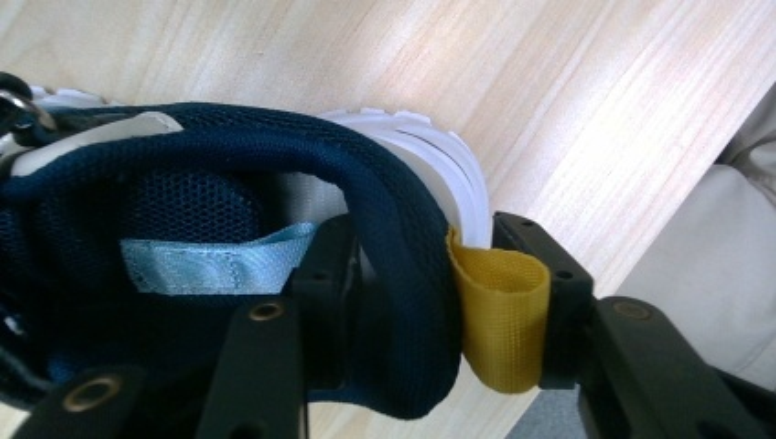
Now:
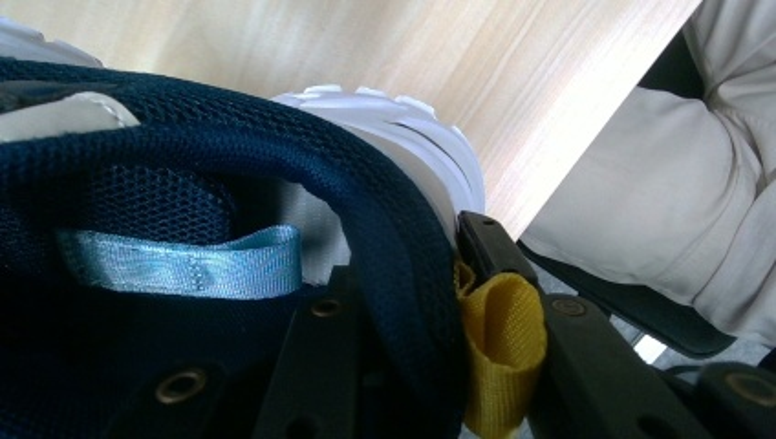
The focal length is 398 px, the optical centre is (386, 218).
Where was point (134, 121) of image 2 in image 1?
moved
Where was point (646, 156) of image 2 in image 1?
[691, 236]
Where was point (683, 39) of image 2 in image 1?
hidden
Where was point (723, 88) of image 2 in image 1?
[757, 154]
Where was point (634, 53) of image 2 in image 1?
[720, 106]
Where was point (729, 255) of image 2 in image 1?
out of view
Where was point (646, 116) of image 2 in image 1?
hidden
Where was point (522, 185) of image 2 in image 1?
hidden
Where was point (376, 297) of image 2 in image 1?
moved
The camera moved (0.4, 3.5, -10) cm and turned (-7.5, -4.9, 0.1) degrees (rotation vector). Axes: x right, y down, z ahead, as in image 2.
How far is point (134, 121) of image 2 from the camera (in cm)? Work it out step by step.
Match in image 1: it moved, so can't triangulate
Estimated depth ≈ 7.2 cm
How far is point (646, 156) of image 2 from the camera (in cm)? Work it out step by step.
Match in image 1: (691, 236)
Lens distortion: small
Without the rotation = (691, 236) rotated by (7.5, 4.9, -0.1) degrees = (750, 183)
Parallax in x = 750 - 646 = 104 px
Pixels from centre = 750 - 386 = 364 px
Depth = (focal length * move right - pixels from centre * move ahead) / parallax = (398 * 0.4 - 364 * (-10)) / 104 = (159.2 - (-3640)) / 104 = 3799.2 / 104 = 36.5 cm
